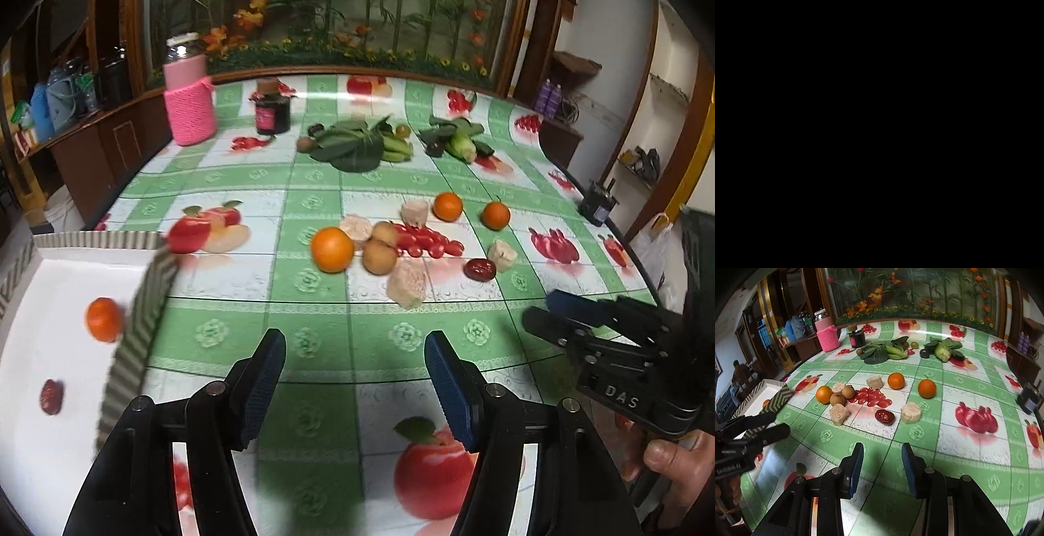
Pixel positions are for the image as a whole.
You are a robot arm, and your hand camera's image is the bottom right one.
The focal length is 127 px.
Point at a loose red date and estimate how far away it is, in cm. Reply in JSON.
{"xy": [884, 417], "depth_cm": 17.1}
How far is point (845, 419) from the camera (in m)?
0.198
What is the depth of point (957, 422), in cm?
16.5
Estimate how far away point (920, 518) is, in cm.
9.4
